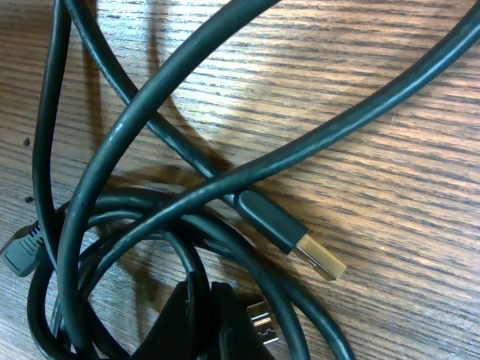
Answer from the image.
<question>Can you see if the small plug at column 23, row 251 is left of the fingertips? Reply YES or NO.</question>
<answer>YES</answer>
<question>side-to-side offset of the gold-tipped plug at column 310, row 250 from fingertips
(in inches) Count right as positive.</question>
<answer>+1.1</answer>
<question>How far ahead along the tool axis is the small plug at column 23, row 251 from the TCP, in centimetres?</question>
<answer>2.7</answer>
